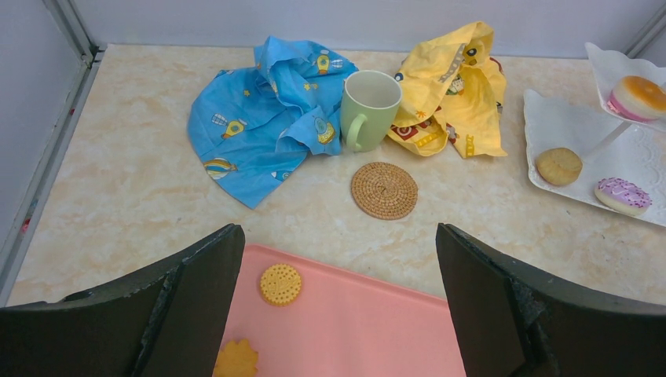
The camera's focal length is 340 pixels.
Please say which is closer to the gripper's fingertips: the round yellow biscuit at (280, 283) or the blue cloth at (265, 117).
the round yellow biscuit
Please indicate whether the robot's gripper is to the left or right of the pink tray at (361, 327) in the image.
left
The blue cloth at (265, 117) stays where it is. Does the pink tray at (361, 327) need to move up or down in the image to get there?
up
